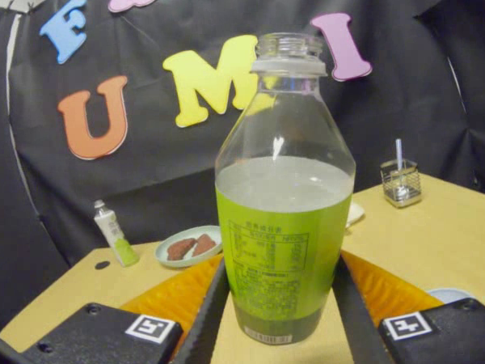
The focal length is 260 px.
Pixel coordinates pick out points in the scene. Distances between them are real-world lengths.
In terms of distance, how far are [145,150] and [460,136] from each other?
47.64 inches

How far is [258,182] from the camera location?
3.46 inches

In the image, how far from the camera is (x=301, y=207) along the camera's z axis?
84 mm

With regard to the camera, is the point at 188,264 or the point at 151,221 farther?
the point at 151,221

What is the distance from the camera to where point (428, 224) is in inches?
14.84

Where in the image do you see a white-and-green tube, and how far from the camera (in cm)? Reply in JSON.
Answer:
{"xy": [114, 234], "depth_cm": 57.7}

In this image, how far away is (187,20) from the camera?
28.75 inches

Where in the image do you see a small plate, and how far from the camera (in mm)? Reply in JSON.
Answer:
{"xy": [191, 246], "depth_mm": 612}

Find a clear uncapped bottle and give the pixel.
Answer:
(283, 196)

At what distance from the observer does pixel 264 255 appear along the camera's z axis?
9.3 cm

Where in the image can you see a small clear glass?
[401, 182]

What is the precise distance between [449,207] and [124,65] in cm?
105.8

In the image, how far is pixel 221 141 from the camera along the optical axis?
2.669 ft

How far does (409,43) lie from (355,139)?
50.9 cm

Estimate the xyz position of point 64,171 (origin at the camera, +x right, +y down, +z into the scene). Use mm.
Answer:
(-657, -19, 785)

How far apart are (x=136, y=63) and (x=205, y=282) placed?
2.981 feet

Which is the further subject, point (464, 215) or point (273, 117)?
point (464, 215)

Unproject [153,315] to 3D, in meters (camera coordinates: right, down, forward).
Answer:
(-0.038, 0.062, 0.087)

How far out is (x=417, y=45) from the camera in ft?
2.276

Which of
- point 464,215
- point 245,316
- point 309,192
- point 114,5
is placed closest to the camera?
point 309,192

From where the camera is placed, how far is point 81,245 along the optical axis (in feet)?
2.767
